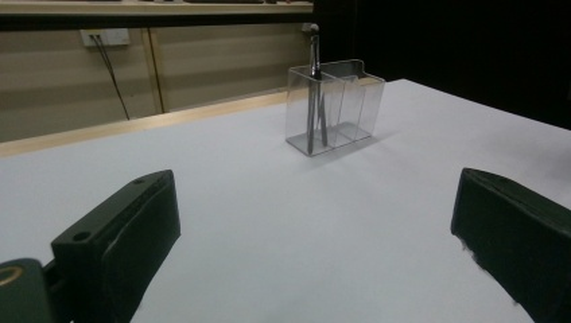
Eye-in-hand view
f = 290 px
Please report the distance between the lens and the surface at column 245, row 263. 23.3 centimetres
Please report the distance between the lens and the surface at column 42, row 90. 114.7 centimetres
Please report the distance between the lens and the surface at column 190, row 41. 142.0 centimetres
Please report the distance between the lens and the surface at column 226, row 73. 160.9 centimetres
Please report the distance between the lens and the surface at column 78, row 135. 43.8 centimetres
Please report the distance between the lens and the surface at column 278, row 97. 61.6 centimetres
